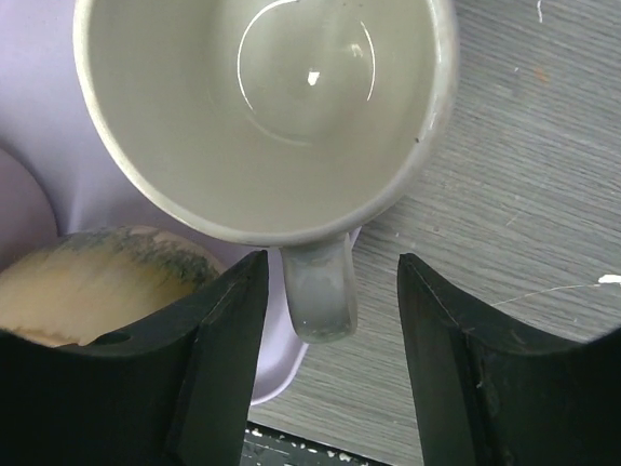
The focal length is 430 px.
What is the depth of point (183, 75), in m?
0.120
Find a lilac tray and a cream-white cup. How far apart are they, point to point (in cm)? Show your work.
Lilac tray: at (44, 124), depth: about 18.1 cm
Cream-white cup: at (268, 87), depth: about 17.1 cm
Gap across the image: about 9.9 cm
Depth gap = 18.1 - 17.1 = 1.0 cm
Straight-line distance = sqrt(gap across the image^2 + depth gap^2) = sqrt(9.9^2 + 1.0^2) = 10.0 cm
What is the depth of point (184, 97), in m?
0.120
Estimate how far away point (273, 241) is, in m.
0.103
